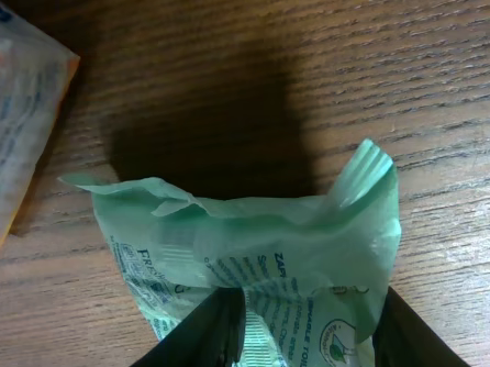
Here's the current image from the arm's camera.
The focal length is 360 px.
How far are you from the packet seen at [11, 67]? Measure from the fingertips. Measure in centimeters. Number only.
8.3
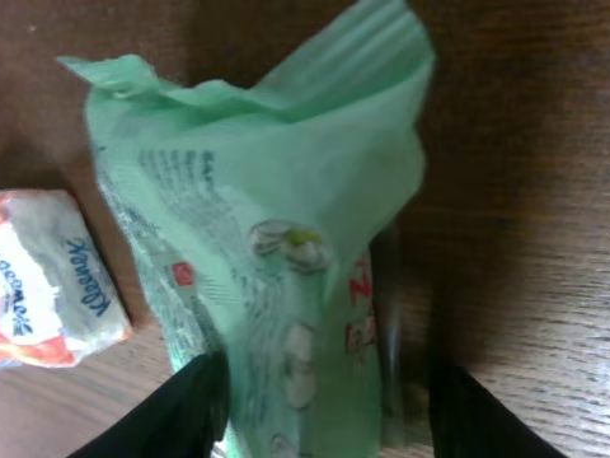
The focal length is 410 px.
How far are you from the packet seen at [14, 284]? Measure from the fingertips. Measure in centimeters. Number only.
9.4
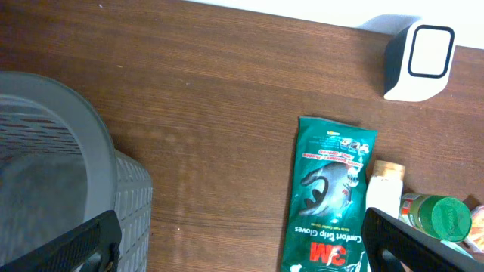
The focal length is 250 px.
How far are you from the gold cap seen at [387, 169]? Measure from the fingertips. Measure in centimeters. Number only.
40.4
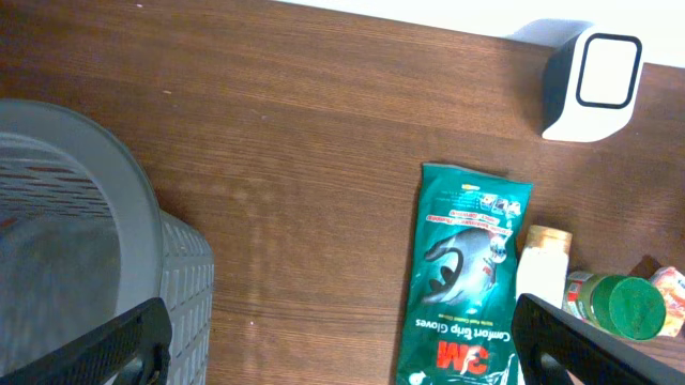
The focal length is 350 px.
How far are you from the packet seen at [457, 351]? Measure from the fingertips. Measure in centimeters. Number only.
36.9
